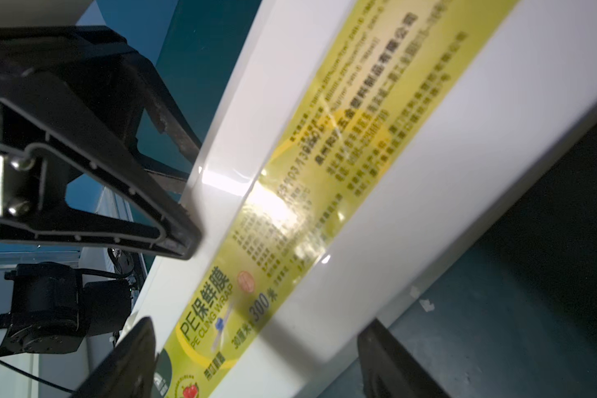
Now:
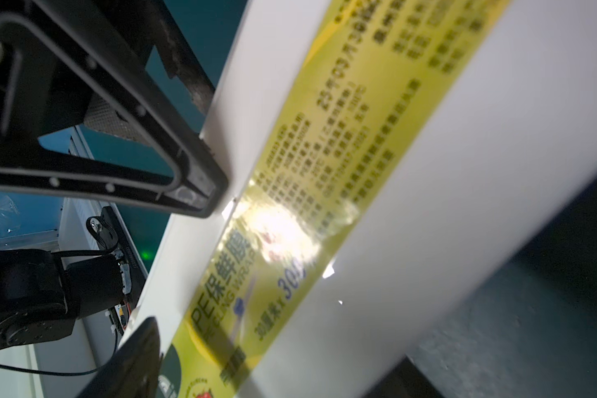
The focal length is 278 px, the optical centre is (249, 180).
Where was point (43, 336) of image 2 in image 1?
[52, 348]
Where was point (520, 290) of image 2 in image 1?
[476, 353]
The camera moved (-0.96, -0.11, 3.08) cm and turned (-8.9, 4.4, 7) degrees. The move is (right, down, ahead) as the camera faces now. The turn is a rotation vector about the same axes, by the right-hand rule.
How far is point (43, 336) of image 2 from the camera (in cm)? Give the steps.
Same point in image 1: (52, 348)
Lens distortion: small, but non-square pixels can throw off triangulation
Depth ≈ 31.3 cm
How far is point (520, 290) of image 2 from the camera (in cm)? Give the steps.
Same point in image 1: (476, 353)
Lens distortion: small, but non-square pixels can throw off triangulation
Depth ≈ 11.2 cm
